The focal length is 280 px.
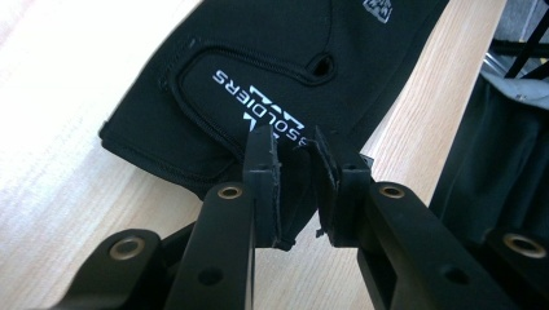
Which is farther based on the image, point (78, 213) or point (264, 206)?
point (78, 213)

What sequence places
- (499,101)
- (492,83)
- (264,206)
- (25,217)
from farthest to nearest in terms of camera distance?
(492,83), (499,101), (25,217), (264,206)

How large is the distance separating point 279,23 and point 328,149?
68mm

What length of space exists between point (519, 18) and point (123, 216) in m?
1.58

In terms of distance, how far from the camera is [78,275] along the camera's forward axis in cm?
5.2

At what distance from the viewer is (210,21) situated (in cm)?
11.7

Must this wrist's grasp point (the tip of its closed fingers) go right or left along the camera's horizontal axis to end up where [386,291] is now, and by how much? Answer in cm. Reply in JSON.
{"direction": "right", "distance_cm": 1.7}

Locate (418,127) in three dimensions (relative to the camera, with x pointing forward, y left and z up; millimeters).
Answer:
(168, -87, 17)

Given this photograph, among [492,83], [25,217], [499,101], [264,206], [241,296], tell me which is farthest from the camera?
[492,83]

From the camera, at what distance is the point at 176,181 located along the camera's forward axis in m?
0.10

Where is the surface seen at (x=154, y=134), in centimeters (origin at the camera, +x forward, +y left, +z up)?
(10.4, 4.5, 0.8)

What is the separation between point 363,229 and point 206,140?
0.07 m

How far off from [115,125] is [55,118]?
39mm

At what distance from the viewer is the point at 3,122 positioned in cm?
11.2

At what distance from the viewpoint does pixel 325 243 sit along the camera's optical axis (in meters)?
0.14

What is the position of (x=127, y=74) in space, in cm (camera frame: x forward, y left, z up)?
(12.7, 6.7, 3.7)

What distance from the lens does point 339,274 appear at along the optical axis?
0.14 metres

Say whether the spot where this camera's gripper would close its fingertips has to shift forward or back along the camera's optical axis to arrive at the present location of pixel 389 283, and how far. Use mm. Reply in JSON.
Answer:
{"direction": "back", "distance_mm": 43}

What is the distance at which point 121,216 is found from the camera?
11.9 cm

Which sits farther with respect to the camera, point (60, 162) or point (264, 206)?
point (60, 162)

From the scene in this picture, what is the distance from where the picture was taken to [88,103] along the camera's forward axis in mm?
121

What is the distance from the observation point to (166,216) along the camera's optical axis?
12.4 centimetres

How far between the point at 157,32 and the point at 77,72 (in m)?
0.04

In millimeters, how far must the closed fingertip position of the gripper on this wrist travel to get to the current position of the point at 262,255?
53

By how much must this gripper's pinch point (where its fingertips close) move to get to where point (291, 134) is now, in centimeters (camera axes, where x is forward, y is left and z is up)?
(0.7, 0.3, 1.0)

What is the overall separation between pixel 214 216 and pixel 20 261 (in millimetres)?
97

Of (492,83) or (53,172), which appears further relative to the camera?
(492,83)
